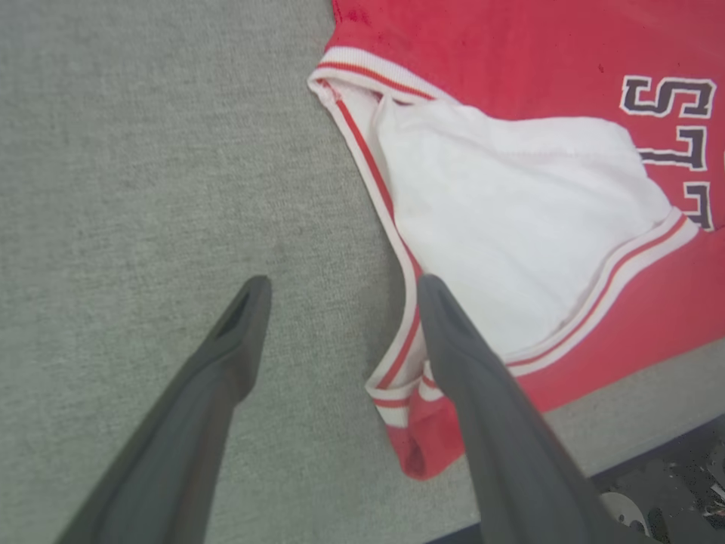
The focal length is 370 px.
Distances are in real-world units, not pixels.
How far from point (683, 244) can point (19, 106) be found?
0.301m

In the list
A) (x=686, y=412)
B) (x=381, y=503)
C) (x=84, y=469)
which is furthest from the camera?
(x=686, y=412)

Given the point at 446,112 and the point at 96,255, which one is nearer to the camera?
the point at 96,255

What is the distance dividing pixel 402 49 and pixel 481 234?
0.091m

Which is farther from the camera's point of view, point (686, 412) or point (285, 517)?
point (686, 412)

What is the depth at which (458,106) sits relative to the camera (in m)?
0.162

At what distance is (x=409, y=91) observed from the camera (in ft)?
0.516

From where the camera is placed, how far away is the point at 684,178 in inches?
7.85

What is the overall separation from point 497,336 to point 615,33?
0.618 ft

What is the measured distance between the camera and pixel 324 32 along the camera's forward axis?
0.544ft

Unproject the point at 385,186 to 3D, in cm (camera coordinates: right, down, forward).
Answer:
(1.0, -3.7, 15.7)

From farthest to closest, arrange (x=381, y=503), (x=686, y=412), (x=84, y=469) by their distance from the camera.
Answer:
1. (x=686, y=412)
2. (x=381, y=503)
3. (x=84, y=469)

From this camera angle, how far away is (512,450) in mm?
62

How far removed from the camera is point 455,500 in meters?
0.167

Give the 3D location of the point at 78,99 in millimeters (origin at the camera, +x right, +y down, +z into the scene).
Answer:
(-114, -69, 139)

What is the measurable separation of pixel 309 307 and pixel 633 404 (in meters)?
0.173

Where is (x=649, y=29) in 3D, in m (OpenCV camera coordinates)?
(0.169, -0.143, 0.204)

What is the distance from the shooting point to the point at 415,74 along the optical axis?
16.0 cm

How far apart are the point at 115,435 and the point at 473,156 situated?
18.0 centimetres

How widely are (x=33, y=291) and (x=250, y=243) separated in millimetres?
79

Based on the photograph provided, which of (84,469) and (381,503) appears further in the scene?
(381,503)

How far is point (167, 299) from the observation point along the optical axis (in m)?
0.139

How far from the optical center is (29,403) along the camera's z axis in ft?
0.419
